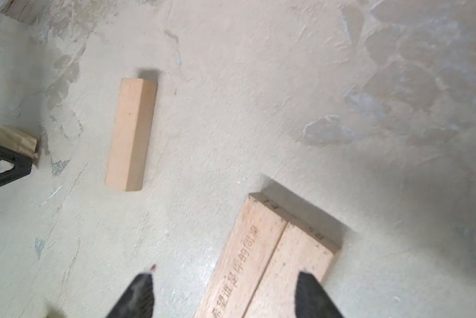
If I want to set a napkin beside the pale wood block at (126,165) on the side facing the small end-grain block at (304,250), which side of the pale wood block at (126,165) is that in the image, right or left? right
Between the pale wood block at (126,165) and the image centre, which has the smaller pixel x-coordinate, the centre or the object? the object
